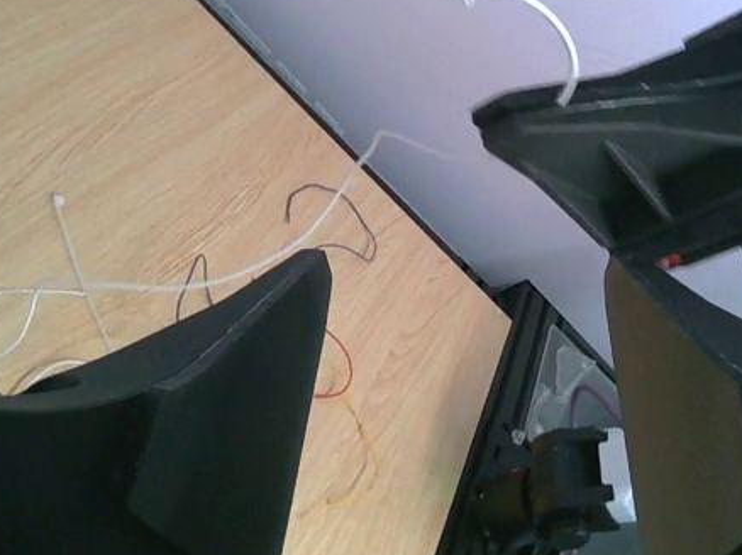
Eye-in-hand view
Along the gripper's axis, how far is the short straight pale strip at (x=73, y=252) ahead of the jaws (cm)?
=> 19.5 centimetres.
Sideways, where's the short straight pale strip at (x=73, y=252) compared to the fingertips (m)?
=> Left by 0.281 metres.
